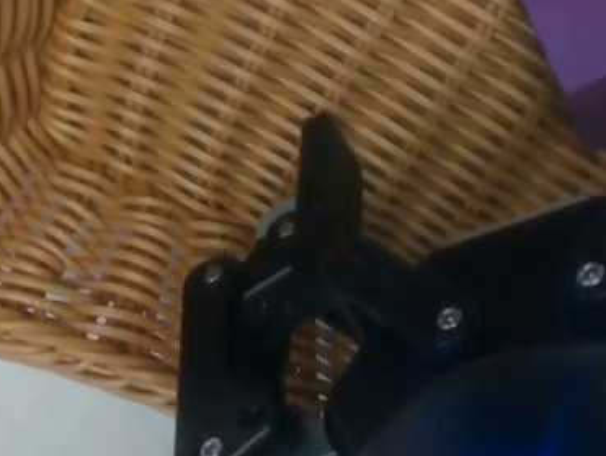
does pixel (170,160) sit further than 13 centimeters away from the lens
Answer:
yes
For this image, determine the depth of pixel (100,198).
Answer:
28.4 centimeters or so.
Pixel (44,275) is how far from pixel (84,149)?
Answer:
Close to 4.1 centimeters.
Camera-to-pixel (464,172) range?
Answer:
Around 28.2 centimeters.
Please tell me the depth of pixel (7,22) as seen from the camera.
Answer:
25.4 centimeters from the camera.
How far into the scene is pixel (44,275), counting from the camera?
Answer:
I'd say 26.5 centimeters.
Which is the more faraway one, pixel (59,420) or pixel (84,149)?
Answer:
Pixel (59,420).
